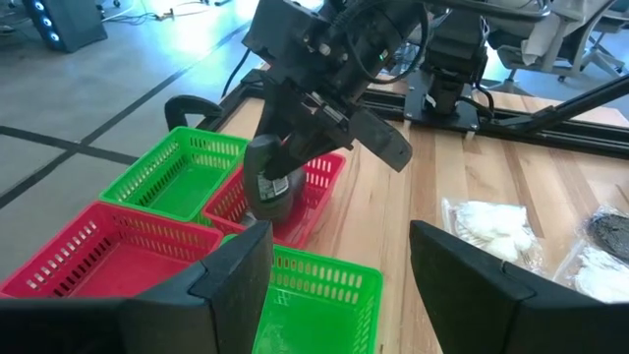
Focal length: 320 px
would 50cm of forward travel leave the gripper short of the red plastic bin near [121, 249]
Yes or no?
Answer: No.
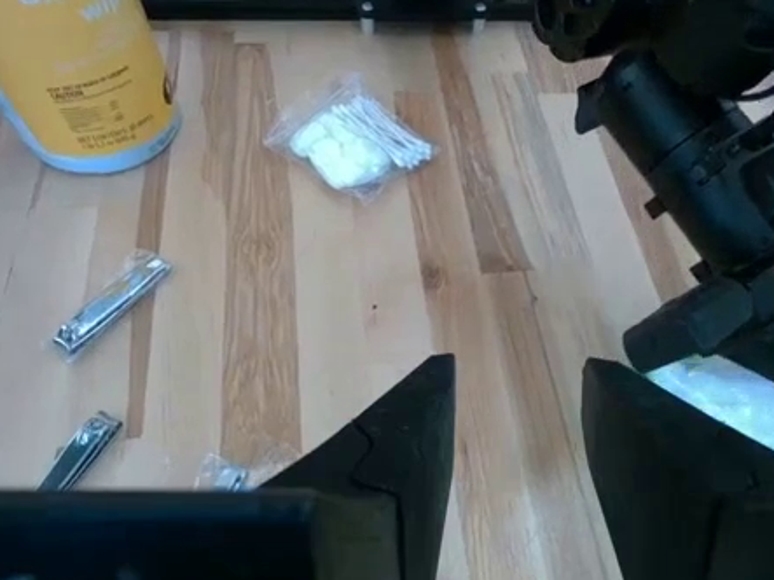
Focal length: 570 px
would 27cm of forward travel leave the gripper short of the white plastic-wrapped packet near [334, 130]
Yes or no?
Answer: Yes.
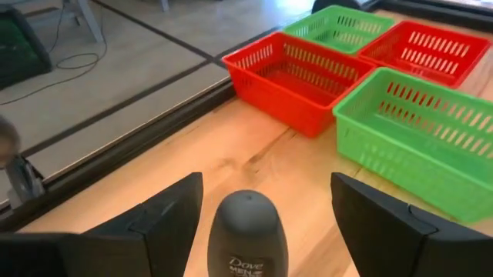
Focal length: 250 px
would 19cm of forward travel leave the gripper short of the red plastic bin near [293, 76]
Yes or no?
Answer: Yes.
